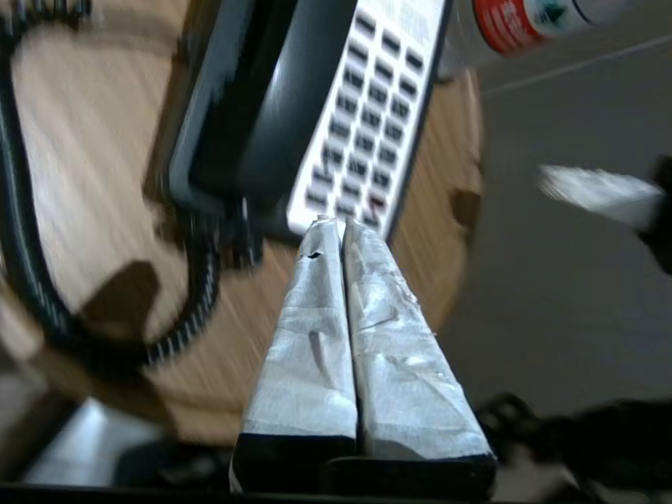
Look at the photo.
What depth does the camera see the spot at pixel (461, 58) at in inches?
~13.6 inches
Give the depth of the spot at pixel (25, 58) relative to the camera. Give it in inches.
~8.1 inches
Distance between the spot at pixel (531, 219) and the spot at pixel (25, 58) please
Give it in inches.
~39.4 inches
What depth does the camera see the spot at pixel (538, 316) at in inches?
~40.0 inches
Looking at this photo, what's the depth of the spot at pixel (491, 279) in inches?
~43.3 inches
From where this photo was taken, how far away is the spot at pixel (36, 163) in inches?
~8.2 inches
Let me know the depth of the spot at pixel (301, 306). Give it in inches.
~3.8 inches
